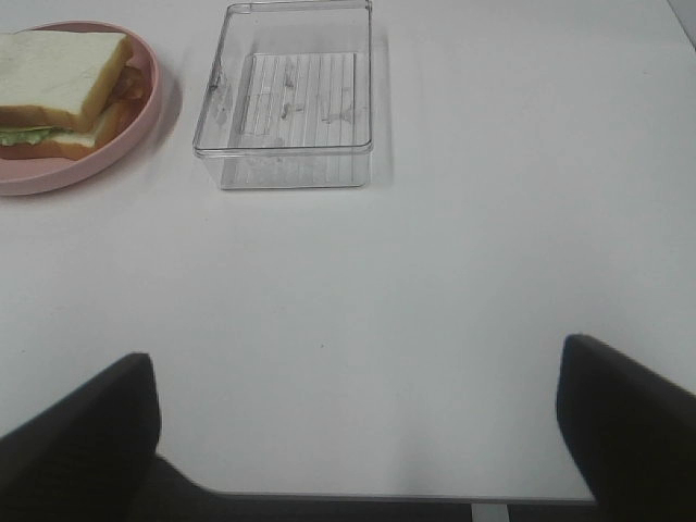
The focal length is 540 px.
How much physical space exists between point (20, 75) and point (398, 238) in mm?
345

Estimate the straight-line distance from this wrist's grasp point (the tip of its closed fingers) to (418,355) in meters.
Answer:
0.23

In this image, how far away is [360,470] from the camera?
0.31m

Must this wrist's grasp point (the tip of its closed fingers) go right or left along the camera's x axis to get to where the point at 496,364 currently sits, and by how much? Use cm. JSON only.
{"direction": "right", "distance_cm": 9.3}

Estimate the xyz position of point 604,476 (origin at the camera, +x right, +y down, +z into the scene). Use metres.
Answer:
(0.048, 0.044, 0.103)

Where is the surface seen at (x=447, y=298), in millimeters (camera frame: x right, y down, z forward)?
(68, 40, 369)

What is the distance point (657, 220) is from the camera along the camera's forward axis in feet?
1.30

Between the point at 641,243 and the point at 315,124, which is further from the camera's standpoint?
the point at 315,124

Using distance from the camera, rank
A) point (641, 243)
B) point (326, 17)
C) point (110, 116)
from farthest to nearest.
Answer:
point (326, 17), point (110, 116), point (641, 243)

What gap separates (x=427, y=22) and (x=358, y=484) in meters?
0.43

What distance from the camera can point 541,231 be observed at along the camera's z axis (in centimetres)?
39.6

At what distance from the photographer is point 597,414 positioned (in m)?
0.10

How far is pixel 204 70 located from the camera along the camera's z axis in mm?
520

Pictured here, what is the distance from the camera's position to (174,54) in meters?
0.54

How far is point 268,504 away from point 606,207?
1.010 ft

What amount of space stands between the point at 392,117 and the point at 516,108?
106mm

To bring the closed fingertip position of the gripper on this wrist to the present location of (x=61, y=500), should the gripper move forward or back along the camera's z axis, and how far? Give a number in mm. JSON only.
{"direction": "back", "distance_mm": 37}

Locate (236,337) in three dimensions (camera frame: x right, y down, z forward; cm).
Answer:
(-7.4, 6.5, 36.1)

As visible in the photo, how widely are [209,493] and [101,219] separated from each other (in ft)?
0.74

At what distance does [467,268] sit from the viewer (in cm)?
38.1

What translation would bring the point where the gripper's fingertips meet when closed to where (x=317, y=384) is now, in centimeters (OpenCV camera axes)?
(-1.9, 5.9, 21.9)

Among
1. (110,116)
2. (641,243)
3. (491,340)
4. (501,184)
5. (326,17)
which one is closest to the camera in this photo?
(491,340)

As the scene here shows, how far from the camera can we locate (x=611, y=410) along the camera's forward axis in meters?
0.10

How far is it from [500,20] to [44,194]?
0.44 metres

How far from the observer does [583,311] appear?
14.09 inches

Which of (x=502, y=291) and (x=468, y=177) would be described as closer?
(x=502, y=291)
